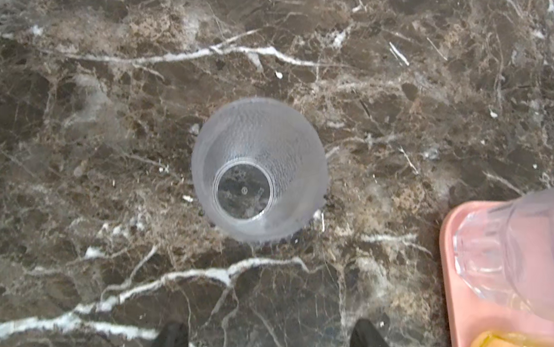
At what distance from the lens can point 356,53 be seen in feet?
0.988

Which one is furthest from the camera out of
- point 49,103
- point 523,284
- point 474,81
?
point 474,81

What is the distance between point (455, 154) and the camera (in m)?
0.301

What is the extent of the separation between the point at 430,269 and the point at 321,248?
0.300ft

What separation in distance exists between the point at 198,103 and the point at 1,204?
5.75 inches

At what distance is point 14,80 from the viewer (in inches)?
9.23

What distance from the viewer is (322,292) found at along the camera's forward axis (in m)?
0.253

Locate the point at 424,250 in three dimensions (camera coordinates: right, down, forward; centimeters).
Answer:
(11.8, 5.7, 27.7)

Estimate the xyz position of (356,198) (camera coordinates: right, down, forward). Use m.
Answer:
(0.063, 0.018, 0.273)

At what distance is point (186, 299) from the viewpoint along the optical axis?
232 millimetres

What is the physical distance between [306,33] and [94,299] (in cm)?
25.3

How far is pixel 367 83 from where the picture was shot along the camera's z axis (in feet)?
0.976

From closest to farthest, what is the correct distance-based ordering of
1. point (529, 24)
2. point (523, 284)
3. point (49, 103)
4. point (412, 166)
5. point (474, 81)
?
point (523, 284) → point (49, 103) → point (412, 166) → point (474, 81) → point (529, 24)

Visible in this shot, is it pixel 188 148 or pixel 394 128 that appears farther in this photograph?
pixel 394 128

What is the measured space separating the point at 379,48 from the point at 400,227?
0.152 metres

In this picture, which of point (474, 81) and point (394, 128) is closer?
point (394, 128)

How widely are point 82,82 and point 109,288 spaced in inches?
5.52

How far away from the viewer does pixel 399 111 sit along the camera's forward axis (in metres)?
0.298

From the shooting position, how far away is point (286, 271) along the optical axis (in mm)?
250

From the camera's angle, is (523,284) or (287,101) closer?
(523,284)

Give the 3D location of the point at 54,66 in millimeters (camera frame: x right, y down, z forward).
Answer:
(-167, -75, 242)

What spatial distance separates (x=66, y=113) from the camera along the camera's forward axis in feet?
0.781

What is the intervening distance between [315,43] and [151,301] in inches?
9.11
